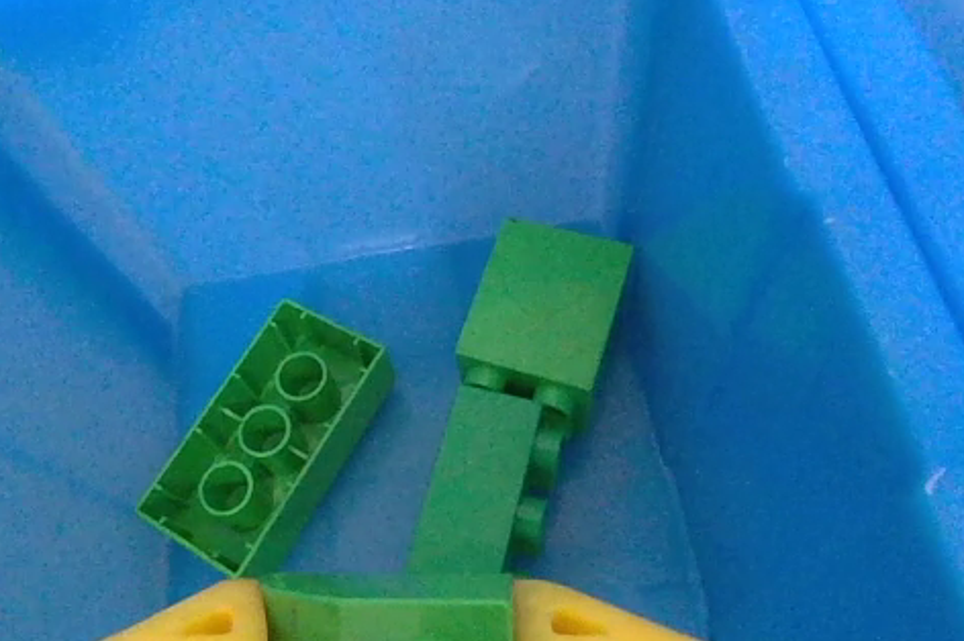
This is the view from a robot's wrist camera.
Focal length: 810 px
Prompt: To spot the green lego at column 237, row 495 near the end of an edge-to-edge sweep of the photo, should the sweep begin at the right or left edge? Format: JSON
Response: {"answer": "right"}

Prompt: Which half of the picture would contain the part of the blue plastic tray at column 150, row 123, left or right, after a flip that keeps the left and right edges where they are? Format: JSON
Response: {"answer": "left"}

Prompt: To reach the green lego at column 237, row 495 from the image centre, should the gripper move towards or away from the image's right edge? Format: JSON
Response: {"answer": "away from"}

